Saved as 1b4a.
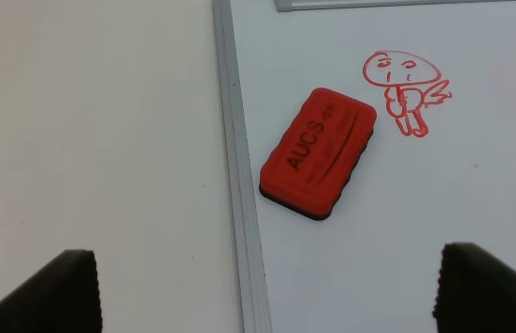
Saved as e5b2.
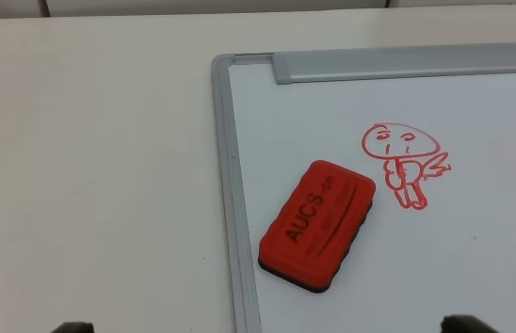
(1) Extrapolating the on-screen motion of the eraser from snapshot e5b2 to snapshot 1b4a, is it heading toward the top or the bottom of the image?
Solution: the top
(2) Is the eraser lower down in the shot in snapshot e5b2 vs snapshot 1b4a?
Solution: yes
